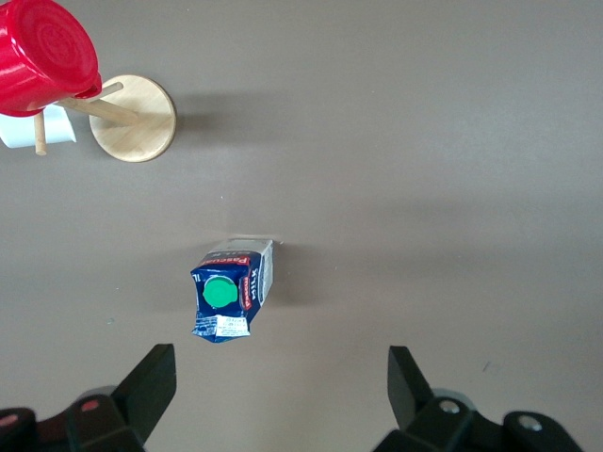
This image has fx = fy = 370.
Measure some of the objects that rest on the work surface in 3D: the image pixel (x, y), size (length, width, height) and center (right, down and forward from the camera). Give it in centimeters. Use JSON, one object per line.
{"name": "blue milk carton", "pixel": [234, 281], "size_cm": [8.4, 7.1, 19.9], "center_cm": [-7.7, 6.6, 47.7]}

